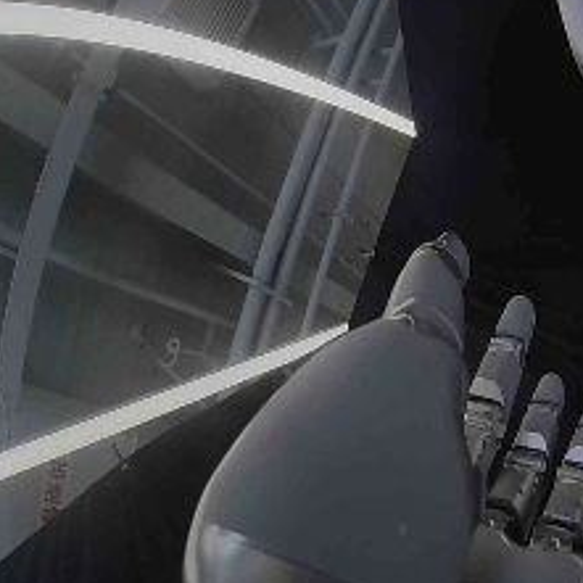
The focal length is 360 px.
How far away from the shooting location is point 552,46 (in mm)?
876

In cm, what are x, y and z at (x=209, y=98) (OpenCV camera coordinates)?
(-59.9, -103.5, 234.8)

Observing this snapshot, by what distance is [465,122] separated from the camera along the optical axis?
1.391 metres

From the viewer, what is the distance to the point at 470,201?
1384 mm

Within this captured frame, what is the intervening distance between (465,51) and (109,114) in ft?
6.508

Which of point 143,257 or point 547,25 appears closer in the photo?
point 547,25

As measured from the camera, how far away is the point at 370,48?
285.5 centimetres

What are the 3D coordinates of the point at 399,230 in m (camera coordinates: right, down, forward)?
(0.530, -0.247, 1.707)

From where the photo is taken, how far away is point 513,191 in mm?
1207

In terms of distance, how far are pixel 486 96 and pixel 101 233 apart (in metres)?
2.222

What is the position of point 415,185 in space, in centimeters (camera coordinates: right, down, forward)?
(60.3, -43.1, 167.4)

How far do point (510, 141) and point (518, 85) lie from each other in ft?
0.657

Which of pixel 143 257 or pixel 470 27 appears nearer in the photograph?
pixel 470 27

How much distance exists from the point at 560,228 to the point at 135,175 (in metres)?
2.233

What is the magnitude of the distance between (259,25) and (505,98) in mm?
1989

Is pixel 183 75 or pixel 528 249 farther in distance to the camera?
pixel 183 75

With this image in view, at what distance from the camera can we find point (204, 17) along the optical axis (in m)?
2.270

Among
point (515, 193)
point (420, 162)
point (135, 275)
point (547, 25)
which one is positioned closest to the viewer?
point (547, 25)

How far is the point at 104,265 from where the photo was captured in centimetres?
221.5

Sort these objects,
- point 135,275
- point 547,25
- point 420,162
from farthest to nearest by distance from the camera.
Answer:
point 135,275, point 420,162, point 547,25

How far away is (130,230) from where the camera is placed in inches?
89.03

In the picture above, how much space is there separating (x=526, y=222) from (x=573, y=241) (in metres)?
0.209

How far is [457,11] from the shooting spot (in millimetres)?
1145
